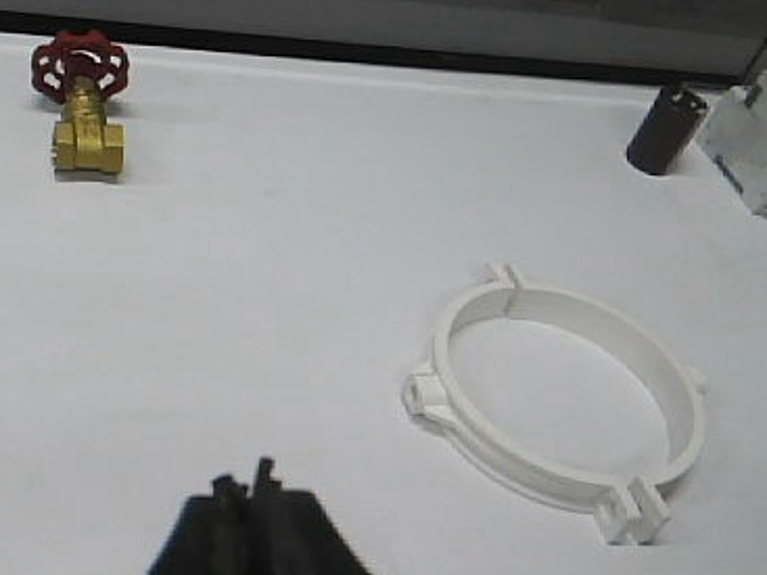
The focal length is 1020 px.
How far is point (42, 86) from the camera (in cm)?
55.0
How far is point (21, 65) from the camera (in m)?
0.58
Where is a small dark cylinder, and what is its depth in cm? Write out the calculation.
Position in the image: (676, 111)
Edges: (642, 171), (689, 92)
Size in the image = sqrt((689 - 642)**2 + (171 - 92)**2) = 92 px
Actual size ~ 5.2 cm
Depth = focal length * actual size / size in the image = 1020 * 5.2 / 92 = 57.7 cm
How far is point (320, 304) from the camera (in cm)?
49.6
